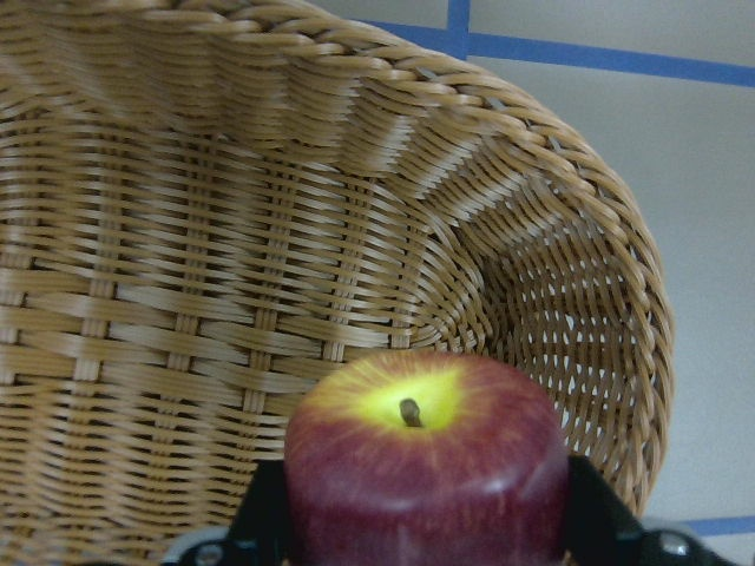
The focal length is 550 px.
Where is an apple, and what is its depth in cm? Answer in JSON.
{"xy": [426, 456], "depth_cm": 12.4}
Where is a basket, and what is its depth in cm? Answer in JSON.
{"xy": [261, 193], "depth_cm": 22.6}
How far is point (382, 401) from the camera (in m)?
0.140
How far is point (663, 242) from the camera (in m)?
0.275
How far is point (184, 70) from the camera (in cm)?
18.4
